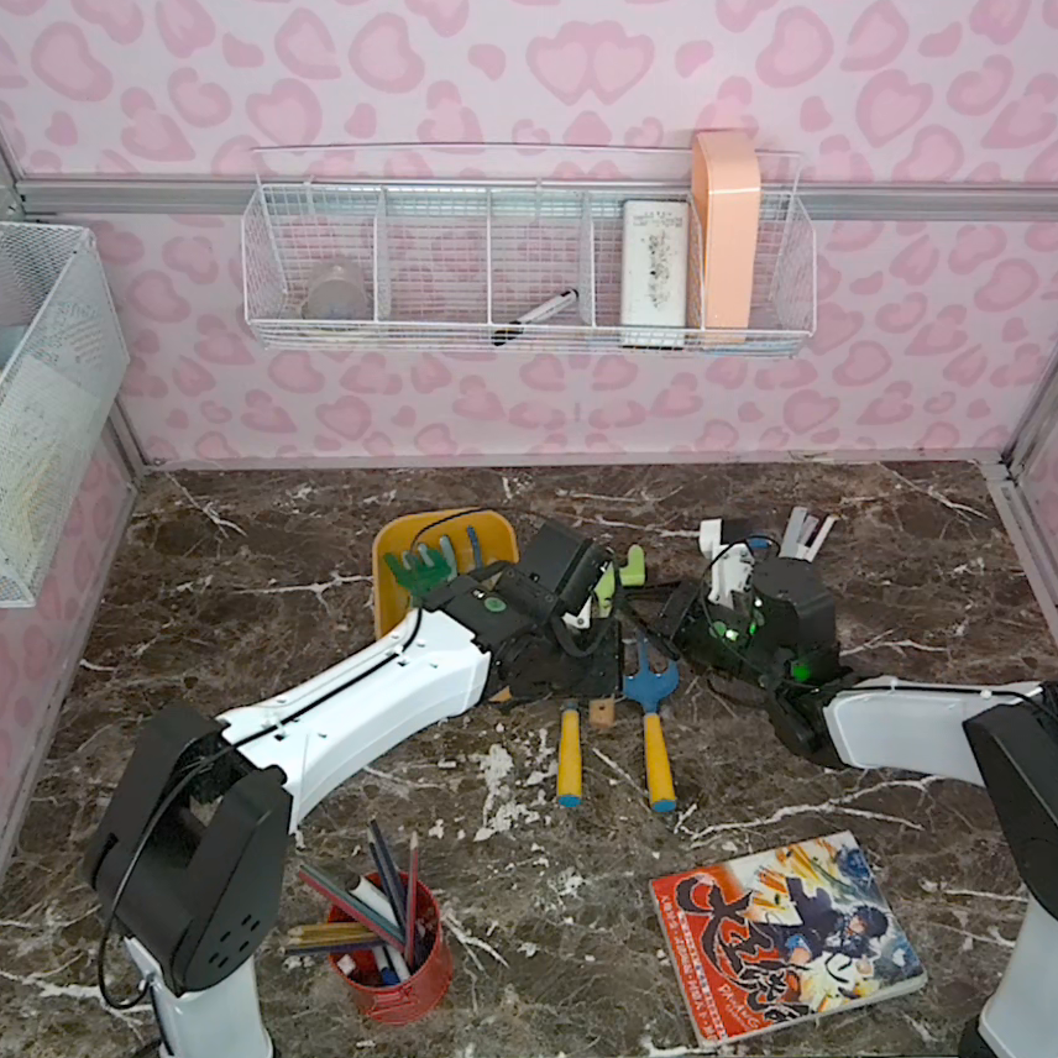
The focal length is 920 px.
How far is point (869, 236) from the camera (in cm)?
102.9
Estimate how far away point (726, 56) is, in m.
0.890
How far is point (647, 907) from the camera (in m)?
0.865
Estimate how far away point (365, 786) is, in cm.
94.1
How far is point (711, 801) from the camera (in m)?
0.931
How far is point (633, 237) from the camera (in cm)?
93.8
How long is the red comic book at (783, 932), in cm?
22.0
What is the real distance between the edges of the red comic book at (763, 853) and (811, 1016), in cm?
13.9
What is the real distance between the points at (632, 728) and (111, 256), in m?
0.781
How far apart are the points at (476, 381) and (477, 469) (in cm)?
12.1
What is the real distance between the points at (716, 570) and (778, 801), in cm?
25.3
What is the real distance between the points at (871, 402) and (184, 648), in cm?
90.9
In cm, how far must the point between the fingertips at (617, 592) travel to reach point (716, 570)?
10.7
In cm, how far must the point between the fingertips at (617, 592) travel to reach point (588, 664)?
15.3
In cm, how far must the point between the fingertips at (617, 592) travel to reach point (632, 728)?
16.2
